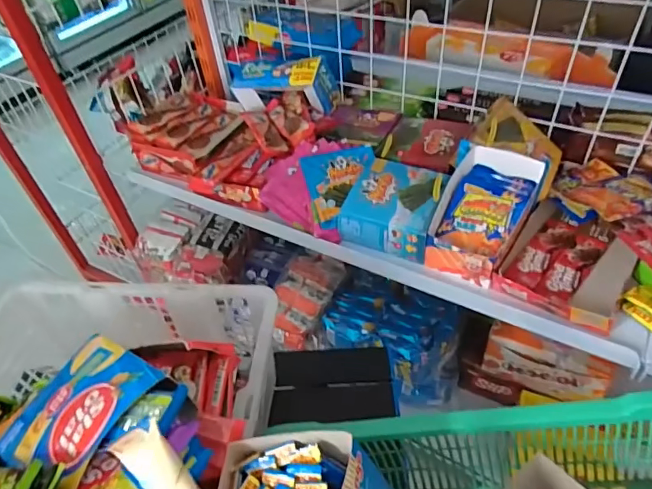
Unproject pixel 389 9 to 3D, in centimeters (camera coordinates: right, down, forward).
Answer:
(26.1, -96.7, 194.2)

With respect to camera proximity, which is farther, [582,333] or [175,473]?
[582,333]

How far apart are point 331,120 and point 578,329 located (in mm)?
516

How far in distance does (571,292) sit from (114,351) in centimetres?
54.2

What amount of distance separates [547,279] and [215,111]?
64.9 cm

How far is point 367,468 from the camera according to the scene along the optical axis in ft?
1.302

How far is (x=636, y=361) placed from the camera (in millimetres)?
532

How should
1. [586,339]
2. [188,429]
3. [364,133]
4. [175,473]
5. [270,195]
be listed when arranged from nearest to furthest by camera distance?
1. [175,473]
2. [188,429]
3. [586,339]
4. [270,195]
5. [364,133]

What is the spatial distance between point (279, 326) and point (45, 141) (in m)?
0.734

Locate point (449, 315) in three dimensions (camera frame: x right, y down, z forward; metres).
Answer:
(0.218, 0.125, 0.835)

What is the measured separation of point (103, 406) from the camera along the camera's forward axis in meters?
0.398

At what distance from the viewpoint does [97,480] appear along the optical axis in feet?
1.178

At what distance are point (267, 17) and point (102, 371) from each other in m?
0.777

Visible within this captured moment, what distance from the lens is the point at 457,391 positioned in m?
0.862

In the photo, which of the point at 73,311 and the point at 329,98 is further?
the point at 329,98

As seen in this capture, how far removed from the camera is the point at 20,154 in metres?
1.041

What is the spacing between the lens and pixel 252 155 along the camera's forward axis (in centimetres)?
80.1

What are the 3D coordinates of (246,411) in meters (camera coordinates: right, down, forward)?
(-0.078, 0.164, 0.461)

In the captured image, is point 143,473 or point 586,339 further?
point 586,339

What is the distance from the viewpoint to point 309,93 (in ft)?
2.765

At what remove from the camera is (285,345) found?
84.6 cm

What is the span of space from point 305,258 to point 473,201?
0.361m

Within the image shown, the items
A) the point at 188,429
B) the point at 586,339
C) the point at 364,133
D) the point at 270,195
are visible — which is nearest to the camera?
the point at 188,429
